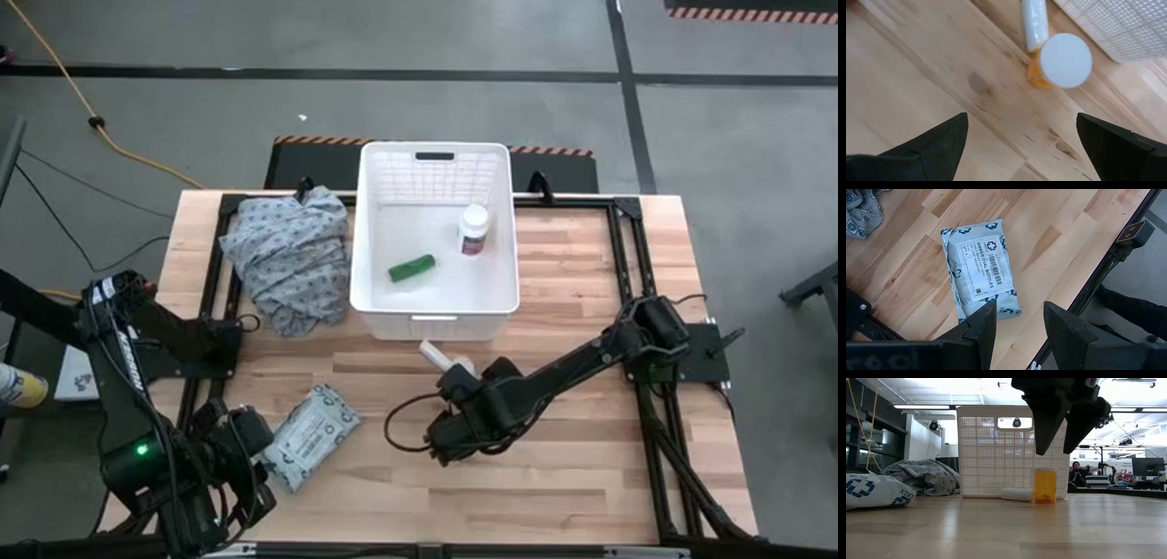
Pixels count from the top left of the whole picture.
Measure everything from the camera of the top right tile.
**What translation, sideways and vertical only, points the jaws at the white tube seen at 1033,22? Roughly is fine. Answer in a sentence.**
In the plane perpendicular to the gripper's axis, the tool must move to align with the white tube seen at 1033,22 by 2 cm to the right and 6 cm up.

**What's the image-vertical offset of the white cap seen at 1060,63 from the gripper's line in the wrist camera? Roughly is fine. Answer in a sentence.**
In the end effector's frame, the white cap seen at 1060,63's up/down displacement from the approach line is 3 cm up.

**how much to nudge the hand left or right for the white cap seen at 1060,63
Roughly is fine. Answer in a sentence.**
Measured sideways from the fingers, the position of the white cap seen at 1060,63 is 3 cm to the right.

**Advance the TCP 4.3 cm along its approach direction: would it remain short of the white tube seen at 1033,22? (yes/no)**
yes

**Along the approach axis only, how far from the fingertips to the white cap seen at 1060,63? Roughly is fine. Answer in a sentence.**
Measured along the approach axis, the fingertips are short of the white cap seen at 1060,63 by 4 cm.

